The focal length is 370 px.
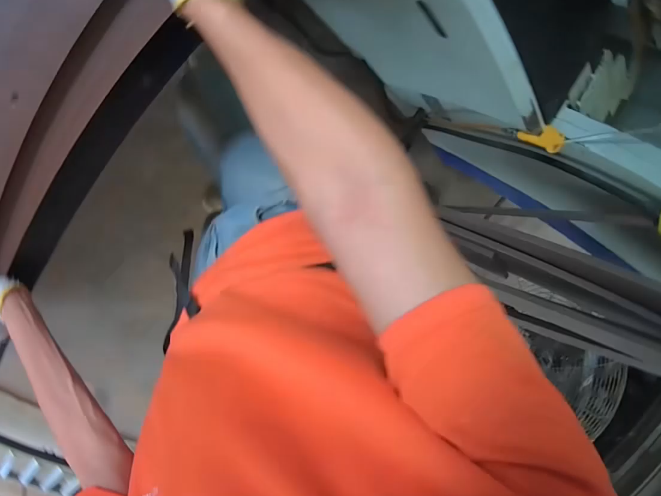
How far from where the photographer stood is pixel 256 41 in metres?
0.25

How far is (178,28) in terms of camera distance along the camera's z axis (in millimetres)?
322

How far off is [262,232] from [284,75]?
27.7 centimetres

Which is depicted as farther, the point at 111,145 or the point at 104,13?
the point at 111,145

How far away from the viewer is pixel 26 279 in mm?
387

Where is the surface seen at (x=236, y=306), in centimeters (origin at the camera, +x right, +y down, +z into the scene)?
(-10.3, 6.6, 40.0)

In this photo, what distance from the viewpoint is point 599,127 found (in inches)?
23.38

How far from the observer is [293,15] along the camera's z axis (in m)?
1.07

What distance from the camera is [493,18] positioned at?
0.50 metres

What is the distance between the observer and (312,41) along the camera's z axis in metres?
1.08

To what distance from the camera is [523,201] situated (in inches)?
46.88

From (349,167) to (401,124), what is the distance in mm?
1265

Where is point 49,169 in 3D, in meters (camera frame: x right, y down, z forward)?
(-0.319, -0.086, 0.326)

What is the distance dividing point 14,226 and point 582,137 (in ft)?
3.22

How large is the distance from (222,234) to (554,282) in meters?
0.78

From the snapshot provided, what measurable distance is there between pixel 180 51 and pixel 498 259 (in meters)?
0.85

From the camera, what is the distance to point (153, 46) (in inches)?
12.64

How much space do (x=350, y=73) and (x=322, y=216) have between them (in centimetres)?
107.0

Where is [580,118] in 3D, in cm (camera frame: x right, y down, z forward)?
(56.1, -26.4, 64.0)
